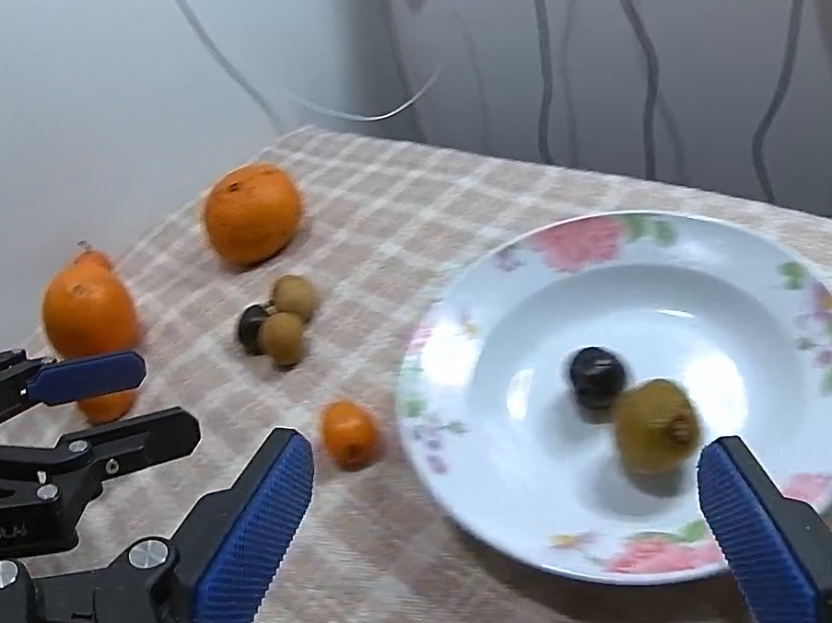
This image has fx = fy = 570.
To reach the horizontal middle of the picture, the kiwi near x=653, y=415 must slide left.
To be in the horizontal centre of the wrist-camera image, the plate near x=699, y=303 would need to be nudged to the left.
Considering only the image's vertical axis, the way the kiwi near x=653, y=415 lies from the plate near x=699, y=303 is down.
